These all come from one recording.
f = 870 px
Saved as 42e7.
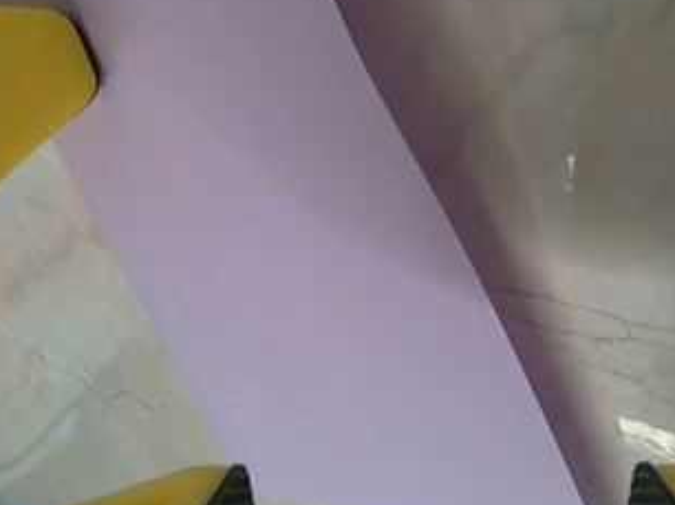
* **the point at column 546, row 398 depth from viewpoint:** 11 cm
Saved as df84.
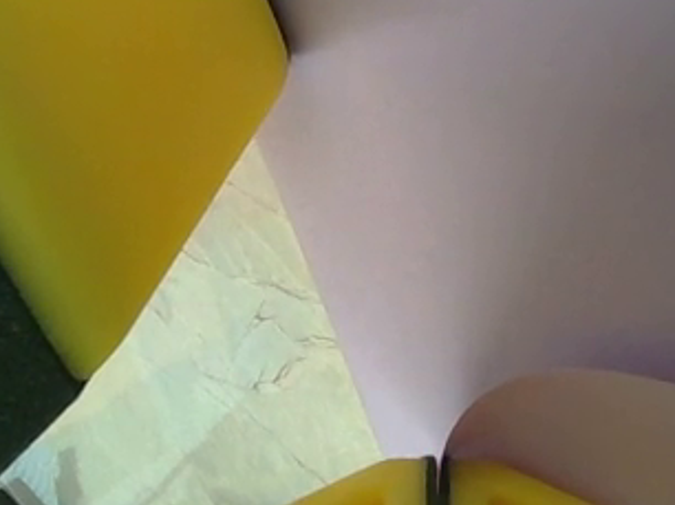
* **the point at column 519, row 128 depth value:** 7 cm
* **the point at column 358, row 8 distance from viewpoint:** 8 cm
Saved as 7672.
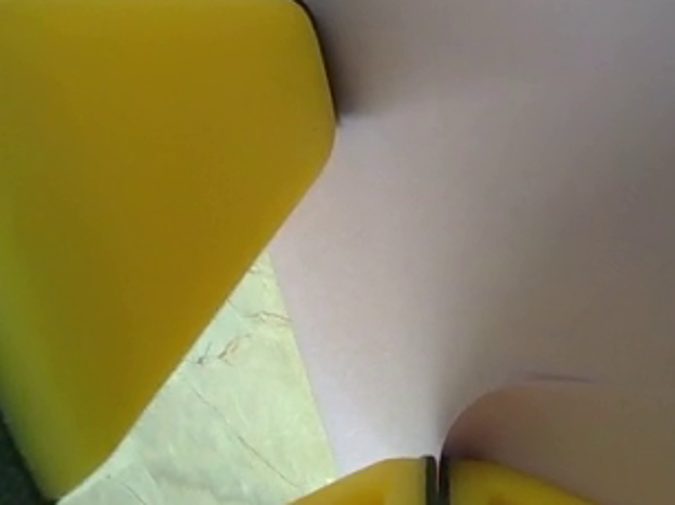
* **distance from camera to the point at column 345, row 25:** 8 cm
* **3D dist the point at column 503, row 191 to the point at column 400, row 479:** 3 cm
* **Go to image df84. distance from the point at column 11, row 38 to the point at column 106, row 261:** 2 cm
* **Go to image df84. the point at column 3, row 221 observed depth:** 6 cm
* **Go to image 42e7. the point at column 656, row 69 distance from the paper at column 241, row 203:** 8 cm
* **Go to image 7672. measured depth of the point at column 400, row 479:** 9 cm
